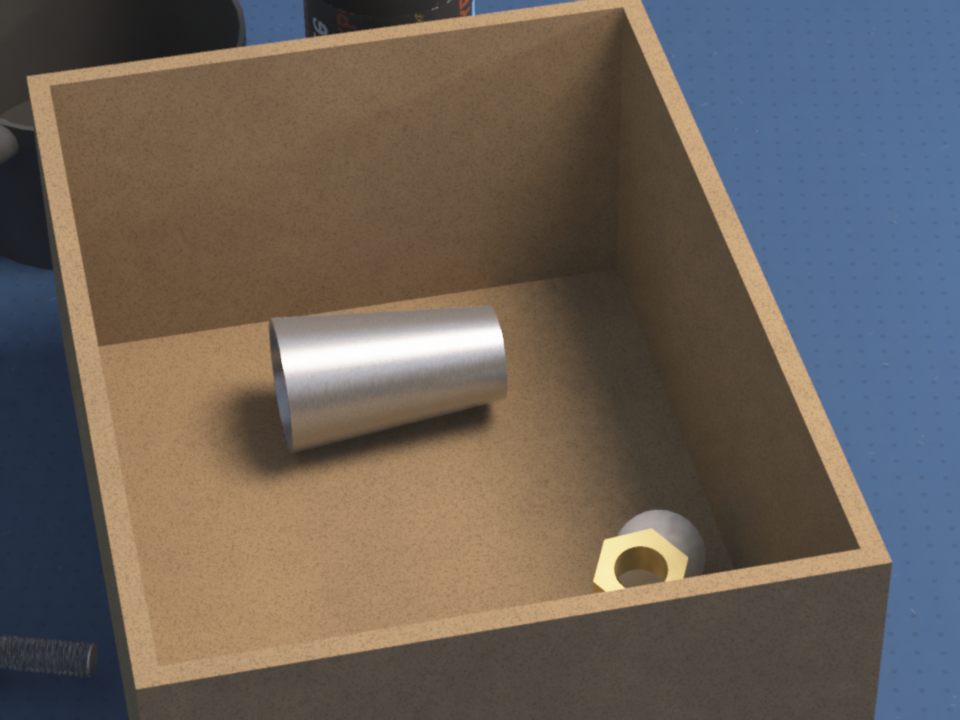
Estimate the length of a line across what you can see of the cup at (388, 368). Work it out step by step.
True size ≈ 5.6 cm
Edge pixels: (381, 312), (397, 426)
Size in pixels = √((397 - 381)² + (426 - 312)²) = 115 px
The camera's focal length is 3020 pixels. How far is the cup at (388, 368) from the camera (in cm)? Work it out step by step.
Distance from the camera = focal length · true size / size in pixels = 3020 · 5.6 / 115 = 147.1 cm
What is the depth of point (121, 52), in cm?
169.7
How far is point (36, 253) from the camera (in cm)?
158.9
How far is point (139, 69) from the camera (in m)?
1.441
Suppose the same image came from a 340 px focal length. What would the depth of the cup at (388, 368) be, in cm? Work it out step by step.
Distance from the camera = focal length · true size / size in pixels = 340 · 5.6 / 115 = 16.6 cm
